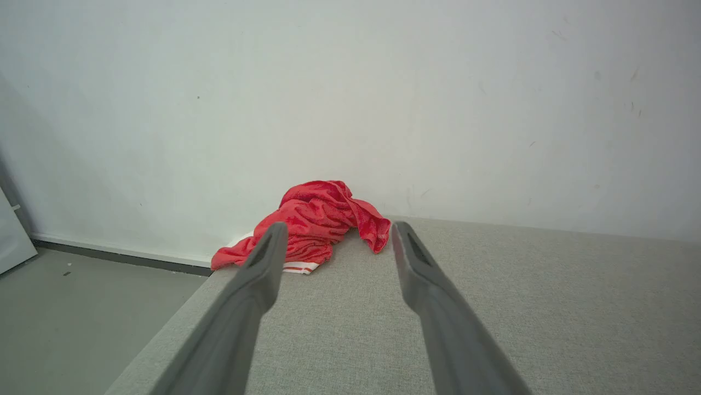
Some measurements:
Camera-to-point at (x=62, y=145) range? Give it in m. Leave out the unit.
0.857
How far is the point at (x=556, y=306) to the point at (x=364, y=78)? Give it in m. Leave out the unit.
0.500
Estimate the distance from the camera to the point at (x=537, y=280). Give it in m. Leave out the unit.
0.326
